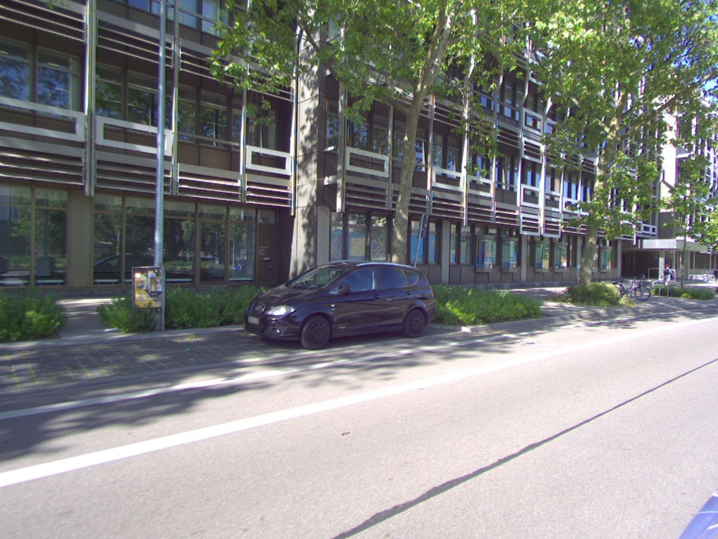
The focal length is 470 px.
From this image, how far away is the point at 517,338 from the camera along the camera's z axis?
400 inches

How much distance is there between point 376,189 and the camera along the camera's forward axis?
1808 centimetres

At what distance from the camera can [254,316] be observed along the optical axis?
28.1 ft

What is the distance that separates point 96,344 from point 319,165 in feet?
36.6

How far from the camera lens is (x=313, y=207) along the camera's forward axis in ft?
57.7

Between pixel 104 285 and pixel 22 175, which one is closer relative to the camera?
pixel 22 175

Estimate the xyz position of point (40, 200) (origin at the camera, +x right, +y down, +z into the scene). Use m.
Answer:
(-9.58, -1.98, 13.89)

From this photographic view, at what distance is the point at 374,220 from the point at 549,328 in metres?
10.5

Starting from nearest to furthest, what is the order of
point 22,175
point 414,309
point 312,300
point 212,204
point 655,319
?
point 312,300
point 414,309
point 22,175
point 655,319
point 212,204

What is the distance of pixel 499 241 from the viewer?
26.0 m

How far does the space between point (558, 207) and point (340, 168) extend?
1683cm

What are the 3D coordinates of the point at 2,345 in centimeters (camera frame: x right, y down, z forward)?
(-557, 115, 724)

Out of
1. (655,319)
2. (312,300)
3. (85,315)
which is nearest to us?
(312,300)

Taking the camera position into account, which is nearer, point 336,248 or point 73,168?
point 73,168

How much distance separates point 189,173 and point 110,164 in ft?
8.58

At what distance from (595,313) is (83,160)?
55.3 feet

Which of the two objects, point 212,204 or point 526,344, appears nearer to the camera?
point 526,344

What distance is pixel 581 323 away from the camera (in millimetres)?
13121

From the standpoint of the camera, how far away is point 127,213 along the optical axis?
1551cm

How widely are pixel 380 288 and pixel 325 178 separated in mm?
9129

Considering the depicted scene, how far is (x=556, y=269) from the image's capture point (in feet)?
98.7

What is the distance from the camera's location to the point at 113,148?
15026 mm

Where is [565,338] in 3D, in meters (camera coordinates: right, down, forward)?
(4.53, 1.44, 10.28)
